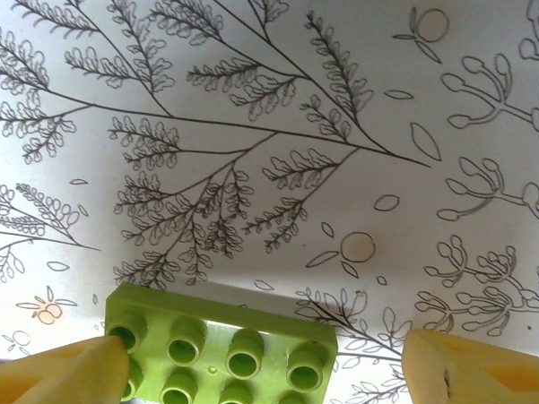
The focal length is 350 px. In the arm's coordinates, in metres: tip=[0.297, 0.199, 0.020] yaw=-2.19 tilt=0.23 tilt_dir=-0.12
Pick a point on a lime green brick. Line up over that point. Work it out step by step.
Lime green brick: at (225, 367)
Going straight down, the gripper lands at: (264, 344)
Error right in the image ≈ -0.011 m
Error up in the image ≈ -0.009 m
Image right, in the arm's axes = (cos(yaw), sin(yaw)) = (cos(-2.19), sin(-2.19)) = (-0.580, -0.814)
Image up, in the arm's axes = (-sin(yaw), cos(yaw)) = (0.814, -0.580)
Move = error right × image right + error up × image up = -0.011 × (-0.580, -0.814) + (-0.009) × (0.814, -0.580) = (-0.001, 0.014) m
New position = tip + move = (0.297, 0.199) + (-0.001, 0.014) = (0.296, 0.213) m
Distance to move = √((-0.001)² + 0.014²) = 0.014 m
Lined up to begin with (within 0.02 m)? 0.014 < 0.02, so yes
